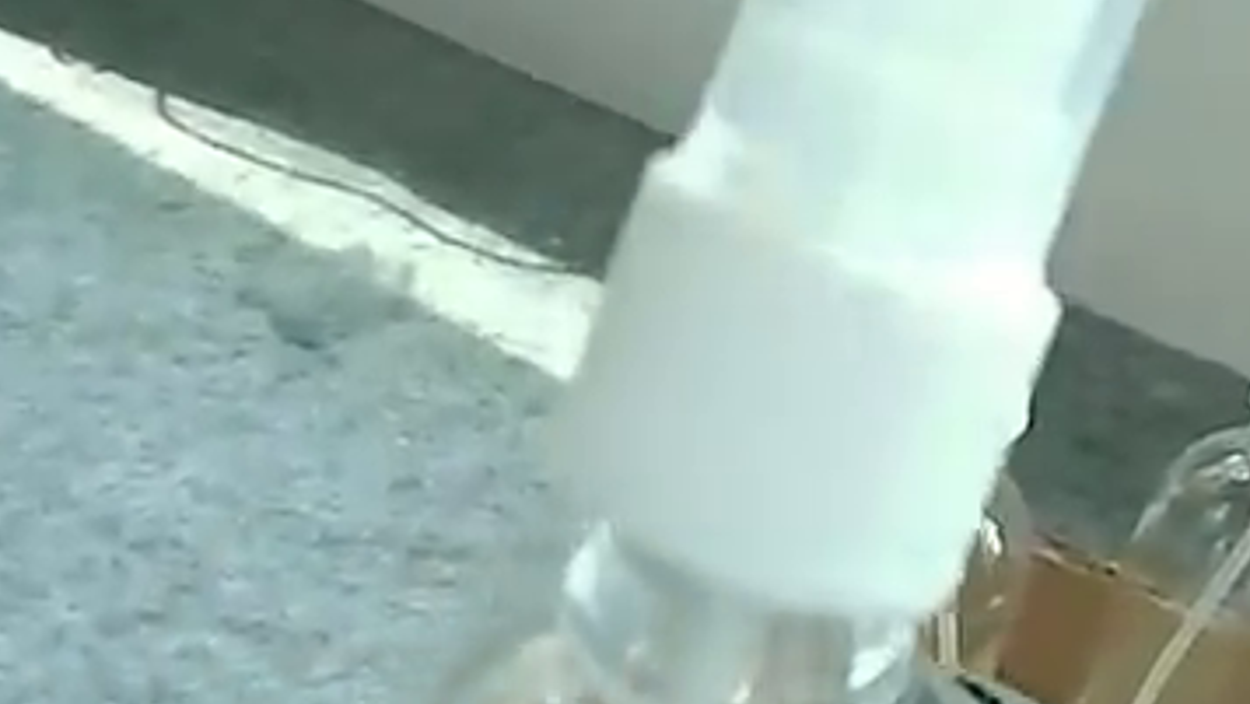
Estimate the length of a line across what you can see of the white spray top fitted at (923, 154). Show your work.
Physical size ~ 1.9 cm
Opposite edges: (712, 84), (1064, 201)
Size in pixels = sqrt((1064 - 712)**2 + (201 - 84)**2) = 371 px
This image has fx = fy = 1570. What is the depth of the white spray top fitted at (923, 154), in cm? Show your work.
Depth = focal length * physical size / size in pixels = 1570 * 1.9 / 371 = 8.0 cm
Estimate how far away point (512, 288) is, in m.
0.44
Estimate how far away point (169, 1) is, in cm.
55.2
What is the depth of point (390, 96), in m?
0.53
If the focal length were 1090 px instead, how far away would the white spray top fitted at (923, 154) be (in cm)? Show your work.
Depth = focal length * physical size / size in pixels = 1090 * 1.9 / 371 = 5.6 cm
